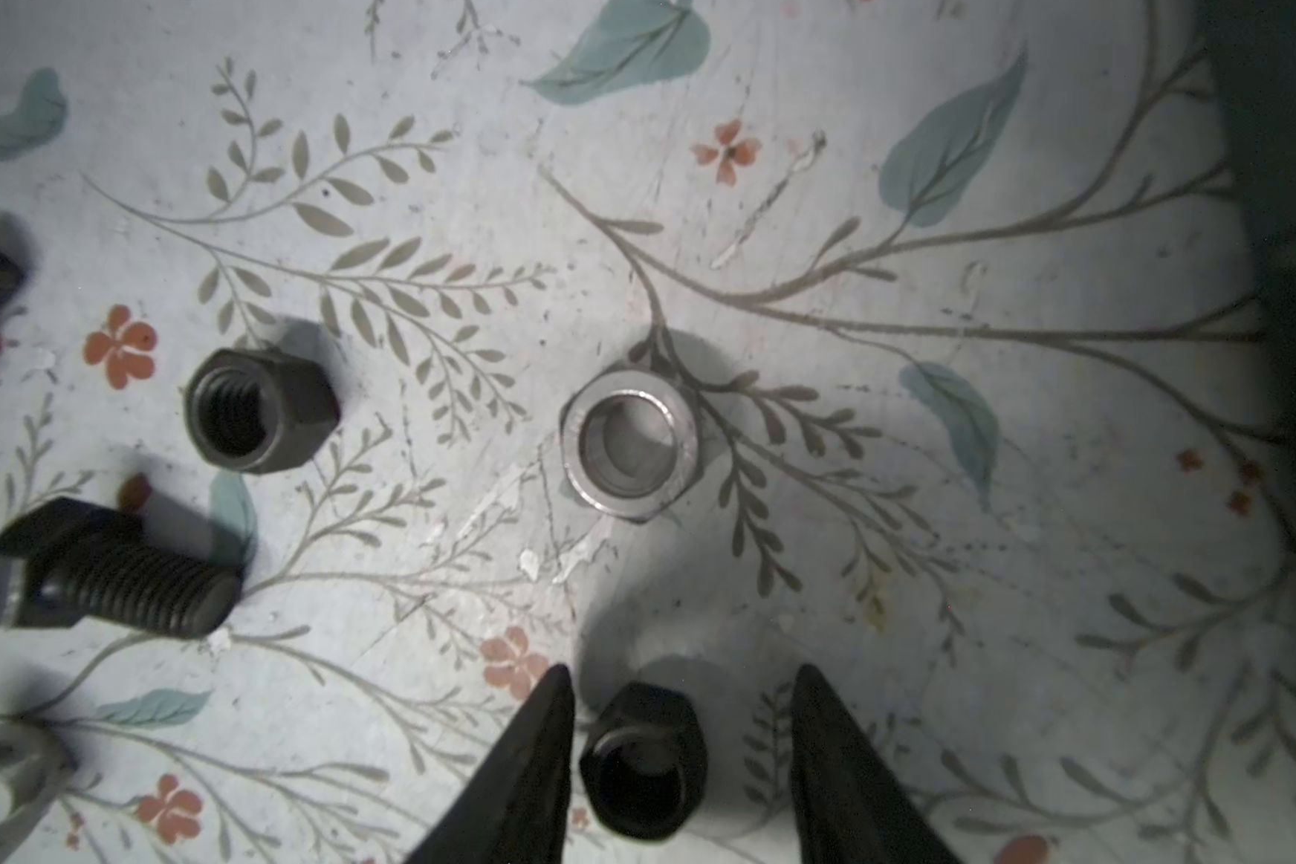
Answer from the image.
Question: Horizontally in the camera view, the space between the silver nut @ <631, 426> and the black hexagonal nut @ <284, 413> lies on which side of the black hexagonal nut @ <284, 413>, left or right?
Answer: right

Question: Does a tool sliding straight from the silver nut @ <631, 426> to the black hexagonal nut @ <284, 413> move toward the image's right edge?
Answer: no

